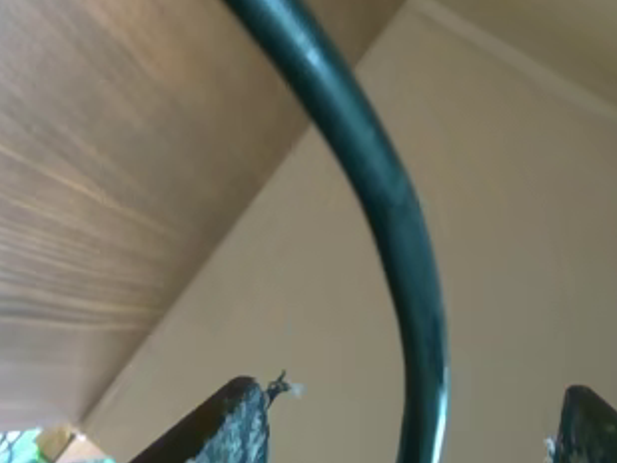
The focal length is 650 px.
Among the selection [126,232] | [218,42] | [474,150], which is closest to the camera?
[218,42]

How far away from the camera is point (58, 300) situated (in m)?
0.72

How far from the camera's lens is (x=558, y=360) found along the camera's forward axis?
805 millimetres

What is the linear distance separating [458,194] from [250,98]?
1.014 ft

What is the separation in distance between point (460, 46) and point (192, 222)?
45.2 cm

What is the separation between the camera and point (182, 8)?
592 mm

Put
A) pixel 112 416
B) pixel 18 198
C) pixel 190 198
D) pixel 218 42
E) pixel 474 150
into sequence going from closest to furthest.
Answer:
pixel 18 198
pixel 218 42
pixel 190 198
pixel 474 150
pixel 112 416

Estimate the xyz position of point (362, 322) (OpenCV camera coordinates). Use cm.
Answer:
(7.5, 12.0, 87.2)

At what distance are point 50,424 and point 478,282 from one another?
560mm

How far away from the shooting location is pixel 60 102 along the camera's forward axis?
55.0 centimetres

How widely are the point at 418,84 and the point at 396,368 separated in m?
0.40

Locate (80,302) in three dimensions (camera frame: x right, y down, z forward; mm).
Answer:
(-239, 74, 753)

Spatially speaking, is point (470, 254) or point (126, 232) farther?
point (470, 254)

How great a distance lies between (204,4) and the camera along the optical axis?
0.61 meters

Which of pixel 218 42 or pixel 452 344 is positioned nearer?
pixel 218 42

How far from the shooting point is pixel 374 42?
0.95 meters

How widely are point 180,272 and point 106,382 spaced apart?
17.5cm

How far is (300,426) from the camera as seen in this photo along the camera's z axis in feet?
2.85

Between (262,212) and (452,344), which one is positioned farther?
(262,212)

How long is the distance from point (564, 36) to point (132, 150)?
55.6 centimetres

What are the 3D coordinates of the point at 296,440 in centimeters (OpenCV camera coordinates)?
(-1.1, 26.7, 86.6)

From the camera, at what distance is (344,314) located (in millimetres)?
880

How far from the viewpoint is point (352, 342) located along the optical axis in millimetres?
871
